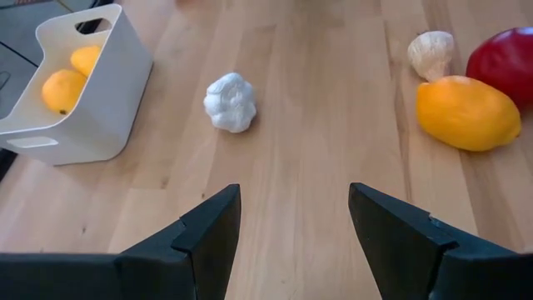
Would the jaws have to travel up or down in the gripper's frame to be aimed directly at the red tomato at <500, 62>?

Up

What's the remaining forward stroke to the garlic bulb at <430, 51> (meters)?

0.178 m

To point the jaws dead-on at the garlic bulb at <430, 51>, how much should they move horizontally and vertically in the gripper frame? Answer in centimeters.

Right 14.4 cm, then up 5.9 cm

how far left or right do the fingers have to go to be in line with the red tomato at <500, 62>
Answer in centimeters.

Right 17.8 cm

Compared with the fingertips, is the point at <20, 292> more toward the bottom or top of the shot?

Bottom

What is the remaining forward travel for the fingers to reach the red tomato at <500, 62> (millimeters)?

133 mm

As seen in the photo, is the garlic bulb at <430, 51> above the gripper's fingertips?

Yes

